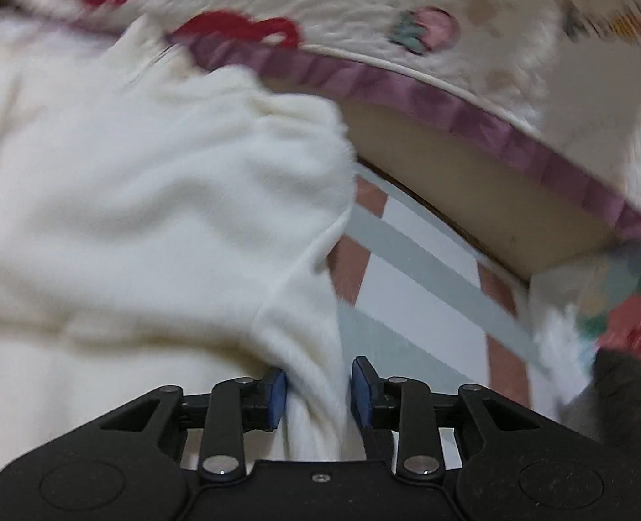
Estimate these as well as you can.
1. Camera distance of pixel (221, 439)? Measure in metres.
0.063
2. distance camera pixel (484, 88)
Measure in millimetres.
323
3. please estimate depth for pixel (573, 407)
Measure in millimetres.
257
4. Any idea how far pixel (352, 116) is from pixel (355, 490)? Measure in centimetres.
40.8
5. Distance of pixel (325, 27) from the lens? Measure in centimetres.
34.4
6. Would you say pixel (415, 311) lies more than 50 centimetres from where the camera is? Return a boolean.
False
